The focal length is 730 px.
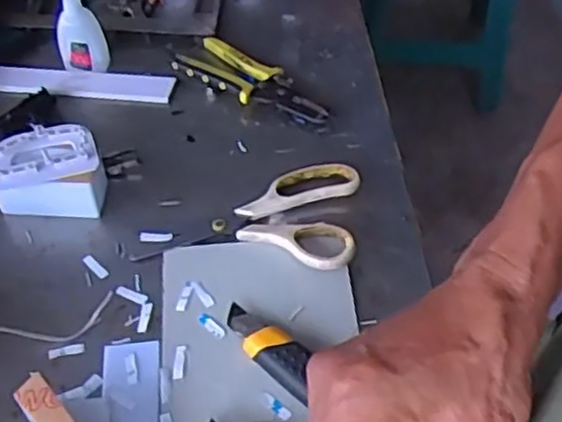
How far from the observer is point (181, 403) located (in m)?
0.480

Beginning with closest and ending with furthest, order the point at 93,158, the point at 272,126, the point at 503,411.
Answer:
the point at 503,411, the point at 93,158, the point at 272,126

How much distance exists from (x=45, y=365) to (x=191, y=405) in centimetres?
11.0

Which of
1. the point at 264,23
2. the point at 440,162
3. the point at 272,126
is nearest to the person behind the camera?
the point at 272,126

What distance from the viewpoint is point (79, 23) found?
26.18 inches

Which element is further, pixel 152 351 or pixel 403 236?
pixel 403 236

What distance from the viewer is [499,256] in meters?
0.307

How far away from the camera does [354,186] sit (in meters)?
0.594

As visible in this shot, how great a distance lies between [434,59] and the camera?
1.742 meters

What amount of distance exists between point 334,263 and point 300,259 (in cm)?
2.7

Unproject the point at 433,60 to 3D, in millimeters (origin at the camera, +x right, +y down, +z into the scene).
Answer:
(361, -355, 1742)

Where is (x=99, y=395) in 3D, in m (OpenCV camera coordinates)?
(-0.123, 0.125, 0.489)

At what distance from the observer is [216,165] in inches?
24.73

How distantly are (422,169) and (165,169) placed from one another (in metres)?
1.203

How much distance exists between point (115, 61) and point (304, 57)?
0.607 ft

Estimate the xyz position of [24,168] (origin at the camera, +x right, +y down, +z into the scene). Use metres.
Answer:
(-0.199, -0.033, 0.560)

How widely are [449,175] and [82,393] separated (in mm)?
1392

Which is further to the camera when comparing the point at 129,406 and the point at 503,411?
the point at 129,406

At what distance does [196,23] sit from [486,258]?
0.504 m

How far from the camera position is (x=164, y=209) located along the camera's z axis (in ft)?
1.944

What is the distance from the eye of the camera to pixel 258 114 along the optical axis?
664mm

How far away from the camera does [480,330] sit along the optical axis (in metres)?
0.283
